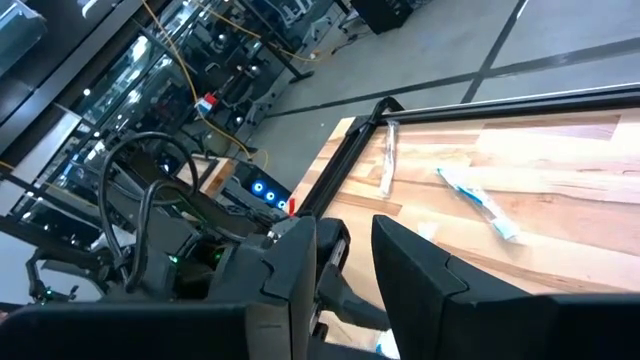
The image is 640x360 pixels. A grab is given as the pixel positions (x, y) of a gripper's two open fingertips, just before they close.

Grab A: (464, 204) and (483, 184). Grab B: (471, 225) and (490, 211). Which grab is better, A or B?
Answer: A

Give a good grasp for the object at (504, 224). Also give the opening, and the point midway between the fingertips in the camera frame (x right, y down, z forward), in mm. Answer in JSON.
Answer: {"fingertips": [[468, 207], [491, 189]], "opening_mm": 40, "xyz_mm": [226, 29, 454]}

